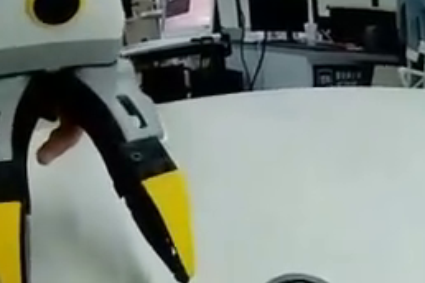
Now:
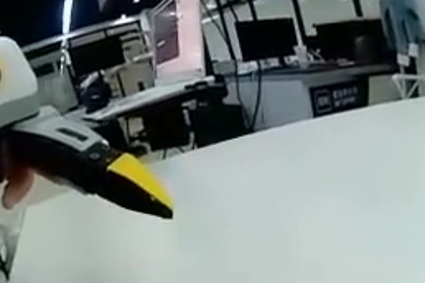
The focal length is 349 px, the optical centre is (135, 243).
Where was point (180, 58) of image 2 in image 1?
[189, 14]
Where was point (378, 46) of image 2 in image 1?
[388, 38]
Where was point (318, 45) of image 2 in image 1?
[329, 26]
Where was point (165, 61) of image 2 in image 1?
[174, 15]
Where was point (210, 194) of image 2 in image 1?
[203, 136]
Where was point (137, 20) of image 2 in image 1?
out of view
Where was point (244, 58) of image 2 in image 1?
[252, 27]
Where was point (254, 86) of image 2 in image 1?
[258, 54]
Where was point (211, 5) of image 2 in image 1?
out of view
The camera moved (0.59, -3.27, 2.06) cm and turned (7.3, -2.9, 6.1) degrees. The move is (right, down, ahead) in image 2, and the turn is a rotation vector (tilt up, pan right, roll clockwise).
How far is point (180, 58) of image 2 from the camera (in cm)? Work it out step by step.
In image 1: (189, 14)
Lens distortion: too large to triangulate
Depth by eye: about 73.0 cm
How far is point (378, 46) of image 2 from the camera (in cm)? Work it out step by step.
In image 1: (388, 38)
Lens distortion: too large to triangulate
Depth by eye: about 162.1 cm
